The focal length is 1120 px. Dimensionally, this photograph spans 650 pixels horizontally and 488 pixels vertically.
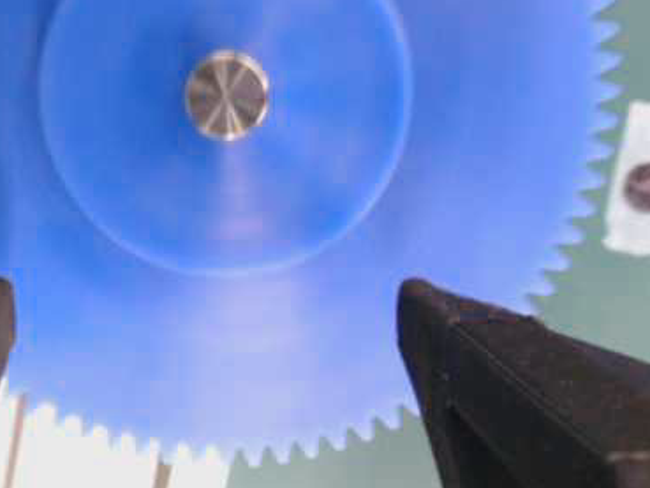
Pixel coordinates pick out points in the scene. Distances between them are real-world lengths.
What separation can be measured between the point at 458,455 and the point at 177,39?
0.081 m

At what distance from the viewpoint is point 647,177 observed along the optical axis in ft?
0.840

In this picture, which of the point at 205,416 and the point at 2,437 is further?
the point at 2,437

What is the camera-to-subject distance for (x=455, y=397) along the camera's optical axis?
14.2cm

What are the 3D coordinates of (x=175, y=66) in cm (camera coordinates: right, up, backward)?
(-2.4, 2.9, -18.0)

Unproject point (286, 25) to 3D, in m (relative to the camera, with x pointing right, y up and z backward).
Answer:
(-0.006, 0.035, -0.181)

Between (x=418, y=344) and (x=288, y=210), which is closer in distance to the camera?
(x=418, y=344)

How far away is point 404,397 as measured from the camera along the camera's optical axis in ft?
0.657

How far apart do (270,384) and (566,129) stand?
2.67 inches

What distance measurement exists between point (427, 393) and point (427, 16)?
0.070 metres

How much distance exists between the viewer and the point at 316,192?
18.7cm

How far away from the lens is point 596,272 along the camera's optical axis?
0.847 feet

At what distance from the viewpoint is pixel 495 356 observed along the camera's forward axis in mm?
127

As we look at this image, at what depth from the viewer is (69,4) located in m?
0.181

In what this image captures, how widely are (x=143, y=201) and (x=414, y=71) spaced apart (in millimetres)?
51

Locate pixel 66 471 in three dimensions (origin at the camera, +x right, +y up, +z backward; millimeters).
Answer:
(-53, -47, -228)

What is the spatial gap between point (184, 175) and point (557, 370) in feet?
0.271

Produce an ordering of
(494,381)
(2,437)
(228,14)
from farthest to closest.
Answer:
(2,437), (228,14), (494,381)

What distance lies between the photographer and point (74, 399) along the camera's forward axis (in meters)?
0.196

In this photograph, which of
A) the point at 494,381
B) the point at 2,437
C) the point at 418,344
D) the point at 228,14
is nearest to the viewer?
the point at 494,381

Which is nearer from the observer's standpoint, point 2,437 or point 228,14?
point 228,14

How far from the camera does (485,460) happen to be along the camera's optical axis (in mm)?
141

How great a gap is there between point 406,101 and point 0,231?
7.3cm
